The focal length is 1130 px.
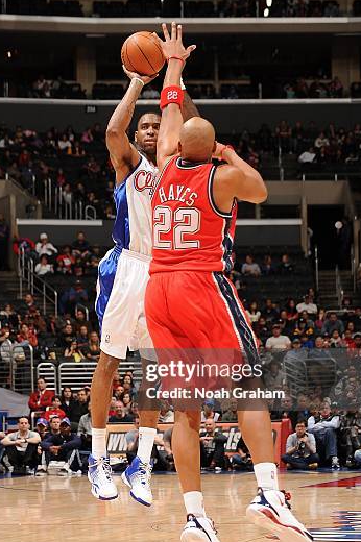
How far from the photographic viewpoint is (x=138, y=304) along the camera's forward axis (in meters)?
8.91

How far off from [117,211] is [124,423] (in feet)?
37.1

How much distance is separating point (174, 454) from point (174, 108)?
2.39m

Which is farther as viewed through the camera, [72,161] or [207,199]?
[72,161]

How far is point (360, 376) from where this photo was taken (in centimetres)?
1969

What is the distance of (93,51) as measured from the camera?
4290 centimetres

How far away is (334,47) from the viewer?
43.3 meters

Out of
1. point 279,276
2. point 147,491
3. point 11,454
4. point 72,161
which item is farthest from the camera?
point 72,161

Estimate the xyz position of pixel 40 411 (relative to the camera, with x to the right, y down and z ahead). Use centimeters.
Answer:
(-260, 260, 2085)

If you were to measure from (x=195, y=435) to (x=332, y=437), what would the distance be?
42.3 ft

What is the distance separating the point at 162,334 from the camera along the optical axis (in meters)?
7.30

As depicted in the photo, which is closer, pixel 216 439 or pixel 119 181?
pixel 119 181

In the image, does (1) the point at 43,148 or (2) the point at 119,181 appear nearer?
(2) the point at 119,181

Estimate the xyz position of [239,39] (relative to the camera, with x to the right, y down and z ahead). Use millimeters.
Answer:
(2230, -8782, 42636)

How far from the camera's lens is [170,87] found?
7885mm

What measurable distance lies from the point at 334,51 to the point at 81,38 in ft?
31.9

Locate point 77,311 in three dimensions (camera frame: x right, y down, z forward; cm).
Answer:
(-236, 92, 2591)

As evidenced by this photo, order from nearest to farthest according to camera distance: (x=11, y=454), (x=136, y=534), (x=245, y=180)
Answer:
1. (x=245, y=180)
2. (x=136, y=534)
3. (x=11, y=454)

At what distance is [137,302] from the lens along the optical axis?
891cm

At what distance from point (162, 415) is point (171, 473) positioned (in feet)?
3.68

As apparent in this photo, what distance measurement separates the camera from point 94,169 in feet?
120

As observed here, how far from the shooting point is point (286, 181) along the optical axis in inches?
1441

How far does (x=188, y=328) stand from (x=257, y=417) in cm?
72
